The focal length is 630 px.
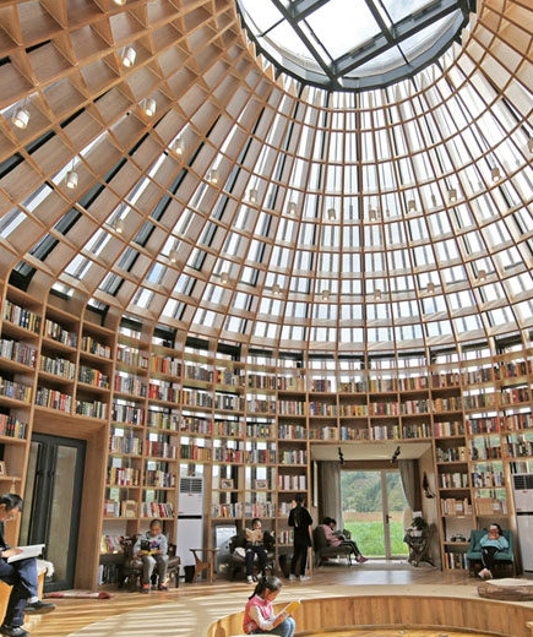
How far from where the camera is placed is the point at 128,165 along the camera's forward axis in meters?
10.8

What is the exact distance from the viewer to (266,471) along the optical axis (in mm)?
14793

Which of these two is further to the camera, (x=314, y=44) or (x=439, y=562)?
(x=439, y=562)

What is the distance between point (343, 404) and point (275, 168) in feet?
19.6

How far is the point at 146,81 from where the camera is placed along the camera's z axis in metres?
9.39

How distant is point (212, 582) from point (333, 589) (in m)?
2.84

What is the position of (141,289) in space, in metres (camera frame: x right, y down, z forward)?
(-2.48, -0.63, 13.11)

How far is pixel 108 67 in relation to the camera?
340 inches

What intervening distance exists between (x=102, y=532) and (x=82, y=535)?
35cm

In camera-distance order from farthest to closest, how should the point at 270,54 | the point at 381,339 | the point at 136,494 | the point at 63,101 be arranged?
the point at 381,339 → the point at 136,494 → the point at 270,54 → the point at 63,101

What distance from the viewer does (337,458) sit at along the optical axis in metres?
15.4

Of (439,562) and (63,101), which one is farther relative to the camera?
(439,562)

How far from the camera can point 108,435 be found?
1241cm

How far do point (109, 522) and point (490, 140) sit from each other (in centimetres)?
1008

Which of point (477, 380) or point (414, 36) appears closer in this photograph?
point (414, 36)

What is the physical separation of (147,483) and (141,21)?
866cm

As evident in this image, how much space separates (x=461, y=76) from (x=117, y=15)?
6.06 meters

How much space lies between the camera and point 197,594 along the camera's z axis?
1100 centimetres

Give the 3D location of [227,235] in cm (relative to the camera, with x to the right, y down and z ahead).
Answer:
(-79, -175, 1322)

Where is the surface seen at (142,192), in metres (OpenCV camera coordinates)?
(-2.18, -2.27, 11.39)

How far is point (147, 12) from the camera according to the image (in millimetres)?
8045

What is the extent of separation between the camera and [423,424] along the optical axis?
1465cm

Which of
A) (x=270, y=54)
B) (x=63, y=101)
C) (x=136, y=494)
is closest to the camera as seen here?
(x=63, y=101)
